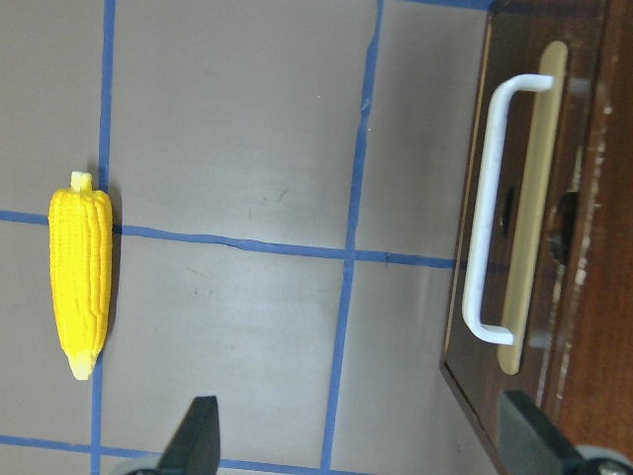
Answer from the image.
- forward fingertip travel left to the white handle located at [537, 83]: 12.3 cm
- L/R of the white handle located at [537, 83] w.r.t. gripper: right
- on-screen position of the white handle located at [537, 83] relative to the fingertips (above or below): above
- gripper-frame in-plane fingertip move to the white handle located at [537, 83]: 11.3 cm to the right, then 13.5 cm up
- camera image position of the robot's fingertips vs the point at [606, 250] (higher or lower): lower
